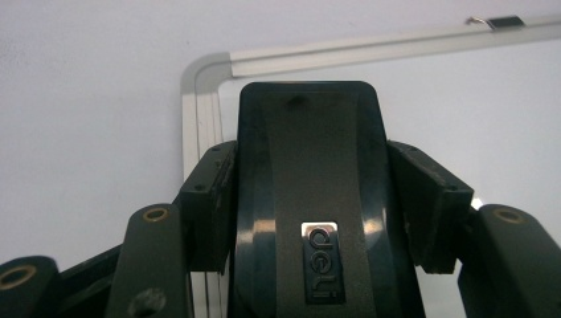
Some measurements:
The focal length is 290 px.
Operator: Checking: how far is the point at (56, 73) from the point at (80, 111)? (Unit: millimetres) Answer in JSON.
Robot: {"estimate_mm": 34}
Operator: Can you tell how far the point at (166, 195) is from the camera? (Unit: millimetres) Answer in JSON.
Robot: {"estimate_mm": 124}
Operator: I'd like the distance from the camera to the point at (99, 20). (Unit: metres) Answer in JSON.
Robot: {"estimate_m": 0.18}
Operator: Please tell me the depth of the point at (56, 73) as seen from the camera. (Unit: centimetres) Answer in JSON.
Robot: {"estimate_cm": 16}
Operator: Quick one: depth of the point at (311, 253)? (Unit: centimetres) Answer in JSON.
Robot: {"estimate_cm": 7}
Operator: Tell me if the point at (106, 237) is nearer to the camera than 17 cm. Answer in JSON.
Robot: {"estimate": true}
